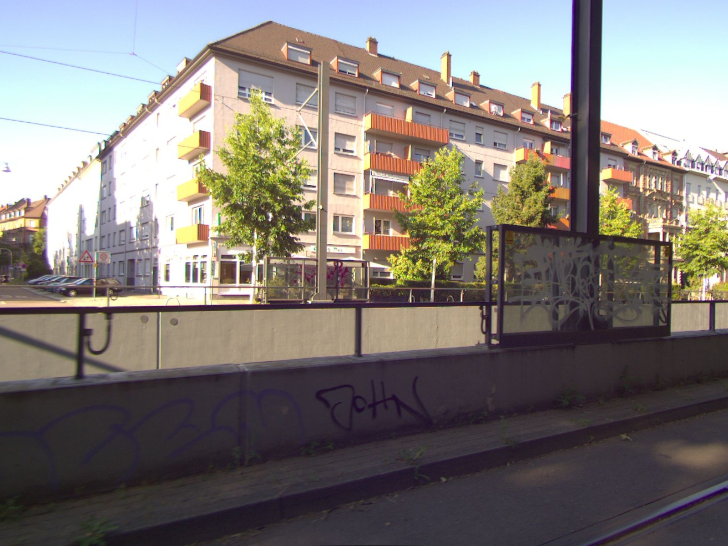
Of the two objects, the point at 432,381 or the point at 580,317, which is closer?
the point at 432,381

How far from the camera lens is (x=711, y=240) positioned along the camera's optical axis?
39527 mm

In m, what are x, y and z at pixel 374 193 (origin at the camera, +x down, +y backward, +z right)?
(-5.97, -34.85, 0.82)

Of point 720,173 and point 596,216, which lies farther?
point 720,173

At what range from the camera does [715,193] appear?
60576 millimetres

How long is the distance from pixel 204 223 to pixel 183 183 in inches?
199

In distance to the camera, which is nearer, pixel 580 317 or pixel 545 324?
pixel 545 324

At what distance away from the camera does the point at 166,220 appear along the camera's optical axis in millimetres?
34996

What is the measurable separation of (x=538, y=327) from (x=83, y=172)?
77.4 meters

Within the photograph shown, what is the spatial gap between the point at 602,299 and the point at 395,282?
27.0 m

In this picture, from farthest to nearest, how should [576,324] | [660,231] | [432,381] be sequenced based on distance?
[660,231] > [576,324] > [432,381]

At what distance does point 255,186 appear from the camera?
20024mm

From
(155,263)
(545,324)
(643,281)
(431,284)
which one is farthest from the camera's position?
(155,263)

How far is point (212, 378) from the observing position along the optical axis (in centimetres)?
1065

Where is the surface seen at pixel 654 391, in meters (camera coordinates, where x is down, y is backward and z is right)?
(1.46, -5.64, 3.70)

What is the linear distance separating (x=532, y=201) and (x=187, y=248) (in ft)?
80.8

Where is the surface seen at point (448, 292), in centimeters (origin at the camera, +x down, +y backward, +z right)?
(127, -3066, 579)

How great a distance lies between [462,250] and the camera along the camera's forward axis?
24.8 metres

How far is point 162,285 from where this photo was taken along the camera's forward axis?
36391mm

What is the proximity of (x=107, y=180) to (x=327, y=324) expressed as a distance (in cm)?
4963

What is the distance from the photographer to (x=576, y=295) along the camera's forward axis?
488cm

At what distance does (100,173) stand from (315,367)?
5439 cm

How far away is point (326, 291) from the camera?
1246cm
